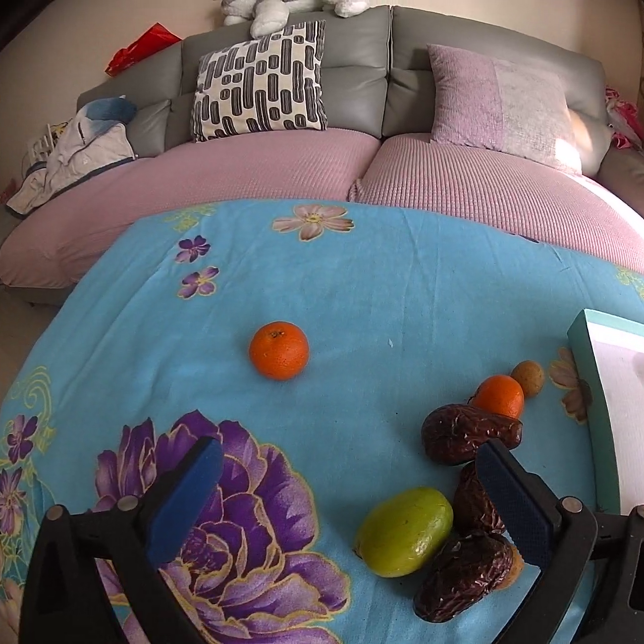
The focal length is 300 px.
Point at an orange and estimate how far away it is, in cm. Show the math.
Position in the image: (280, 345)
Edge pixels: (255, 367), (304, 334)
Span in pixels = √((304 − 255)² + (367 − 334)²) = 59 px
Actual span ≈ 3.8 cm
Depth = focal length × actual span ÷ span in pixels = 300 × 3.8 ÷ 59 = 19.3 cm
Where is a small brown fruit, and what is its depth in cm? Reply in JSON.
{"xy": [530, 374], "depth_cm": 17.8}
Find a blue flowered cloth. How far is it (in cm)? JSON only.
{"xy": [411, 307], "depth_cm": 23.8}
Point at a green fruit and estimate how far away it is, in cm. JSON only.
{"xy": [401, 535], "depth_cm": 11.2}
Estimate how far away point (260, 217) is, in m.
0.321
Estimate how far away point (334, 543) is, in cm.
13.5
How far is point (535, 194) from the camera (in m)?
0.394
